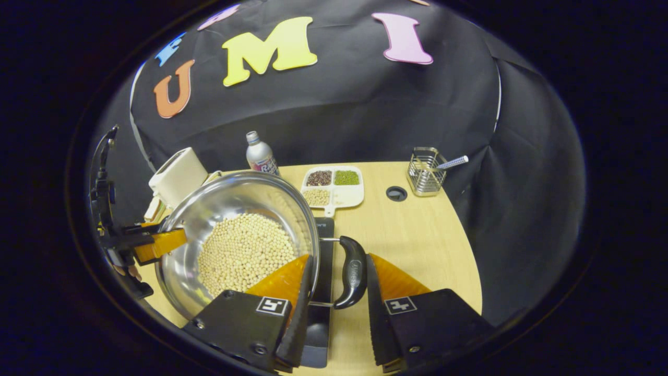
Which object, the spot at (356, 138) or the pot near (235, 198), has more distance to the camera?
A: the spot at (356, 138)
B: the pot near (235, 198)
A
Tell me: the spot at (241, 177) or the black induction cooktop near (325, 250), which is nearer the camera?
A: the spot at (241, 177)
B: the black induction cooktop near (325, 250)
A
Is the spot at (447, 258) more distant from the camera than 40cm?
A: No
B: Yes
A
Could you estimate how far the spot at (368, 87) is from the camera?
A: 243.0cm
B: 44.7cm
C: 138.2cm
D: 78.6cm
B
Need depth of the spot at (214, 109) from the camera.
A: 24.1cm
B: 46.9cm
B
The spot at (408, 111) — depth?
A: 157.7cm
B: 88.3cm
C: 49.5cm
C
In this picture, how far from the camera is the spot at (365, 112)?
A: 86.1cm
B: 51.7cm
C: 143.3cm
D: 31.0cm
B
